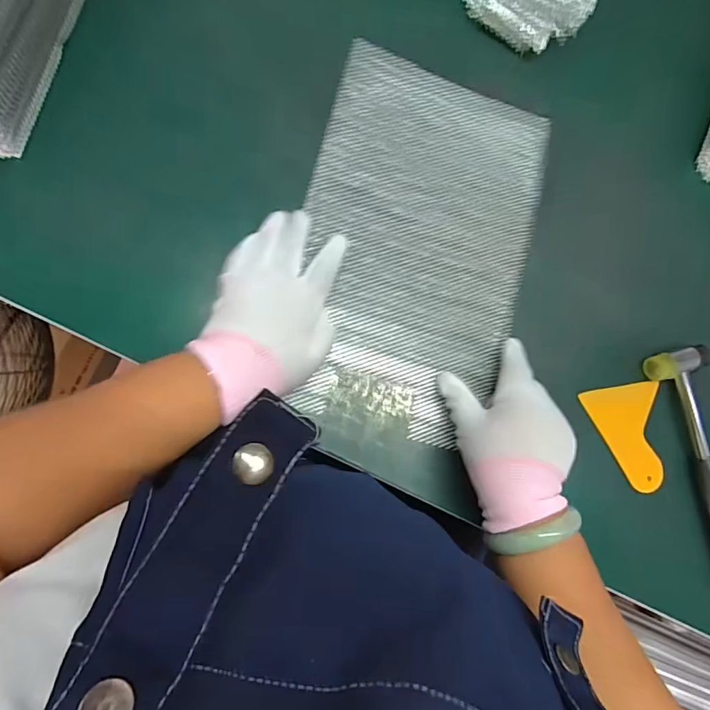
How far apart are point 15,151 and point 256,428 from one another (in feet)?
1.181

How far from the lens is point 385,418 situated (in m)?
0.385

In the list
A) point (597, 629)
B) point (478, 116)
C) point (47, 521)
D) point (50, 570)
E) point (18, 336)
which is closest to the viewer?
point (50, 570)

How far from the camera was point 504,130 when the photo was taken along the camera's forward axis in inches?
17.11

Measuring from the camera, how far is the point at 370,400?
386mm

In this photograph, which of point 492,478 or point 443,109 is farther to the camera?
point 443,109

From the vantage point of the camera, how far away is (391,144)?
16.14 inches

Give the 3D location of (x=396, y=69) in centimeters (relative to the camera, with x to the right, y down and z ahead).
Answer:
(3.7, -25.6, 41.3)

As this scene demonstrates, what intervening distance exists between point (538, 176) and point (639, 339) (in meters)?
0.187

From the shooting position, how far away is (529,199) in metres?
0.422

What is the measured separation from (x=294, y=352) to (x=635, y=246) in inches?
14.03

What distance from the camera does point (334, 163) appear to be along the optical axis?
40.1 centimetres

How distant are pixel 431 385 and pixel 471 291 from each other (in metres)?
0.092

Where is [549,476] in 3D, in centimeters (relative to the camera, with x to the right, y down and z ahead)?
(14.5, 9.1, 33.5)

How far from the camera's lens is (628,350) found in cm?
45.0

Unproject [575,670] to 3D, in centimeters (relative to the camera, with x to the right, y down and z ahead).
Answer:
(10.7, 15.2, 21.4)

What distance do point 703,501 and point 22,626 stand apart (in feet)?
1.683

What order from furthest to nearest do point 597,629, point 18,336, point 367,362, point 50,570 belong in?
1. point 18,336
2. point 367,362
3. point 597,629
4. point 50,570

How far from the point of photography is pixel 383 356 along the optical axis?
393 mm

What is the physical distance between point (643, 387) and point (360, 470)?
0.282 m

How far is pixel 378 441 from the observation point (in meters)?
0.382

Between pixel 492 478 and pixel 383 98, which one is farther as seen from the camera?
pixel 383 98

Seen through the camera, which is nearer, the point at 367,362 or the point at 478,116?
the point at 367,362
